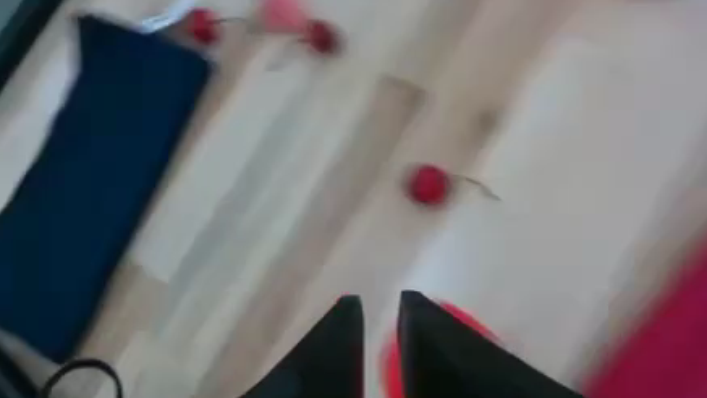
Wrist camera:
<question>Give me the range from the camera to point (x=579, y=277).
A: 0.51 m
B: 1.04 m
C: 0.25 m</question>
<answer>C: 0.25 m</answer>
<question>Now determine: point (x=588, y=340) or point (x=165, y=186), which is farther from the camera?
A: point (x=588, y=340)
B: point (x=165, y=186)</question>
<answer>B: point (x=165, y=186)</answer>
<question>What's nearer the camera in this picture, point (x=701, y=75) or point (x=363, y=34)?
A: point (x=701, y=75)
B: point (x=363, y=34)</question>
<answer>A: point (x=701, y=75)</answer>
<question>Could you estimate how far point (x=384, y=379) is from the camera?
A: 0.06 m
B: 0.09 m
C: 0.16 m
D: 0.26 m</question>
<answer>D: 0.26 m</answer>
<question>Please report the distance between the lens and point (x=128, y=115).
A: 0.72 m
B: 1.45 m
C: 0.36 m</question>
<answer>C: 0.36 m</answer>
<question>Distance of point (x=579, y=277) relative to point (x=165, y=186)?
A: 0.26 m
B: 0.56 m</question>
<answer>A: 0.26 m</answer>
